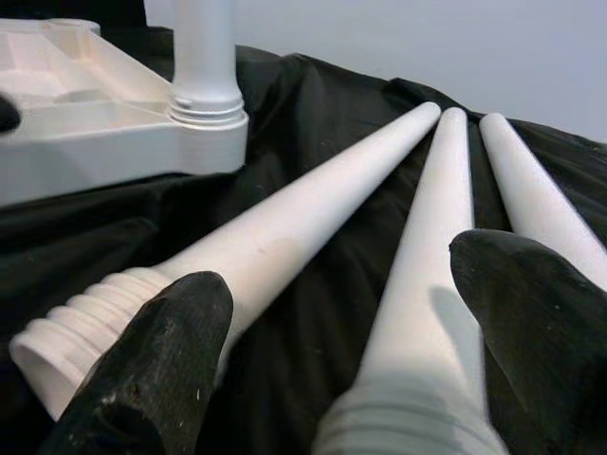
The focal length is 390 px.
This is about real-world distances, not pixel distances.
- distance from point (585, 280) to point (398, 407): 0.053 metres
- point (137, 319) compared to point (168, 118), nearer: point (137, 319)
- farther from camera (point (585, 280) vs point (438, 197)): point (438, 197)
